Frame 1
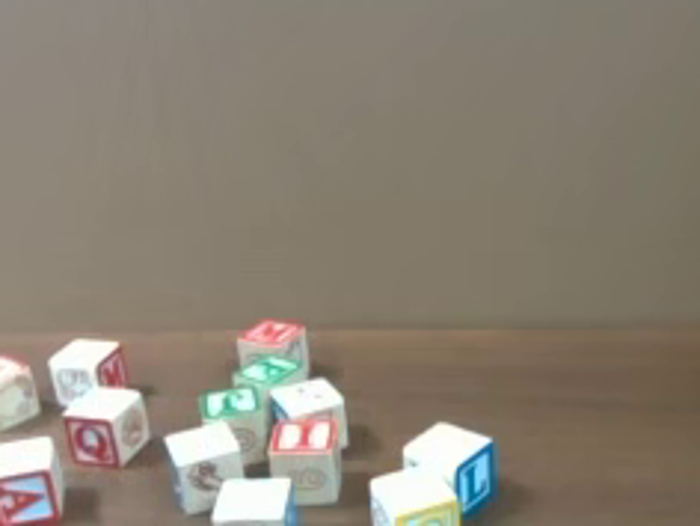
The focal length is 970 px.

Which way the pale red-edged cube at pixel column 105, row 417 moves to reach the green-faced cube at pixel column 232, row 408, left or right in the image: right.
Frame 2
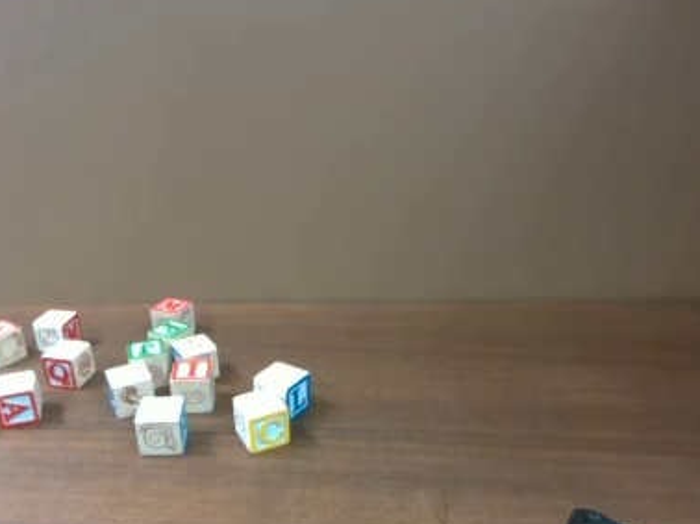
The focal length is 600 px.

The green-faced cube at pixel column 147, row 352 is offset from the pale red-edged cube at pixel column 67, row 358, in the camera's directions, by 65 mm right, 5 mm up and 3 mm back.
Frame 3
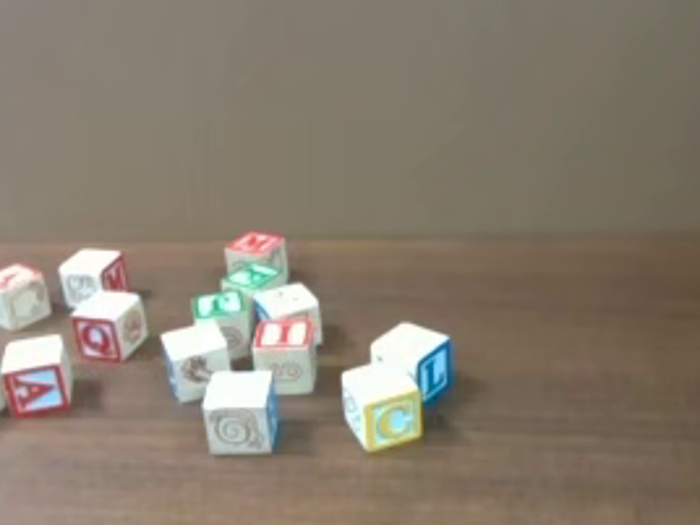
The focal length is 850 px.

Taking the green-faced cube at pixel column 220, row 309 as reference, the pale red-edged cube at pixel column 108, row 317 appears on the left side in the photo.
